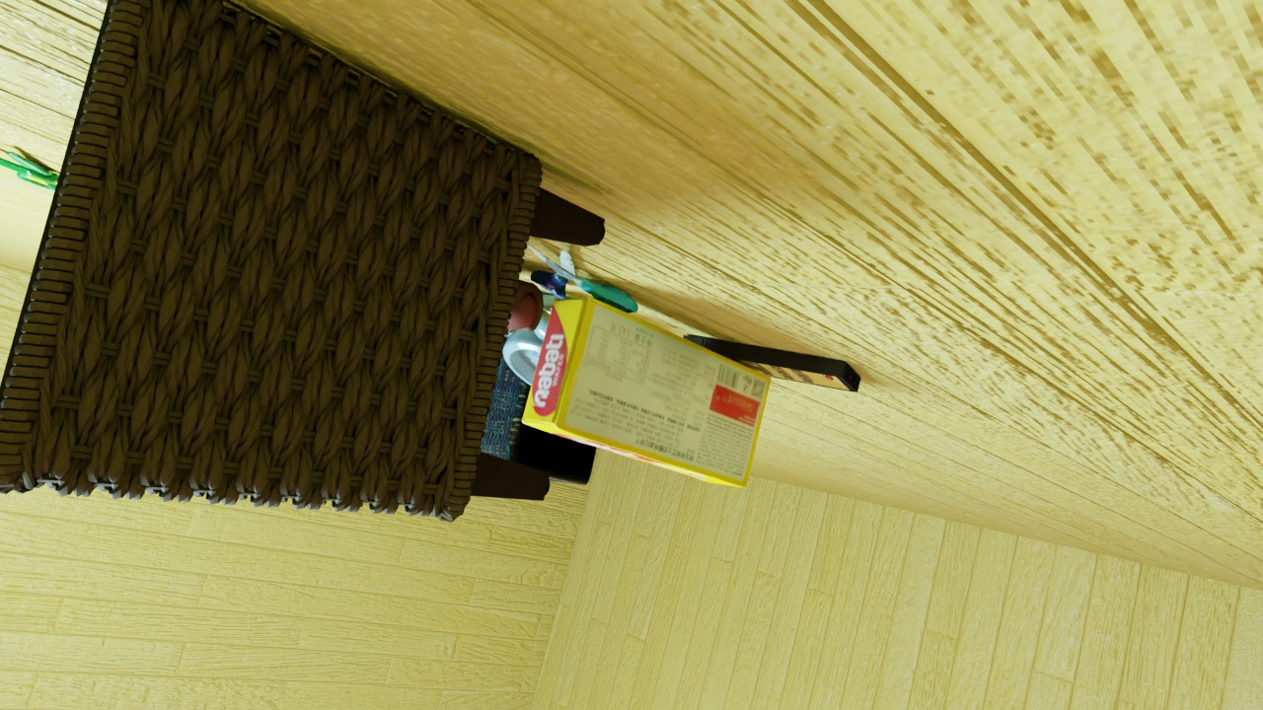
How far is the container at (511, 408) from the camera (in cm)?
86.8
